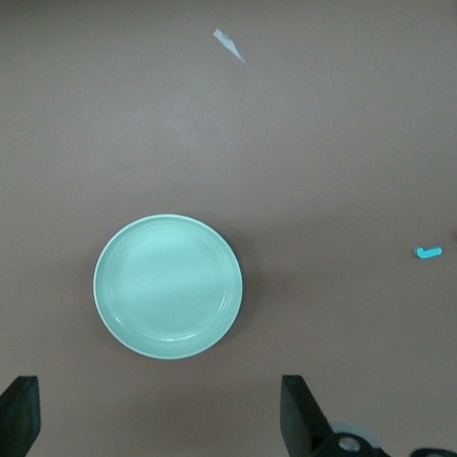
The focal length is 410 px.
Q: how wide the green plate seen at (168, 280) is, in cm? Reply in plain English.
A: The breadth of the green plate seen at (168, 280) is about 20 cm.
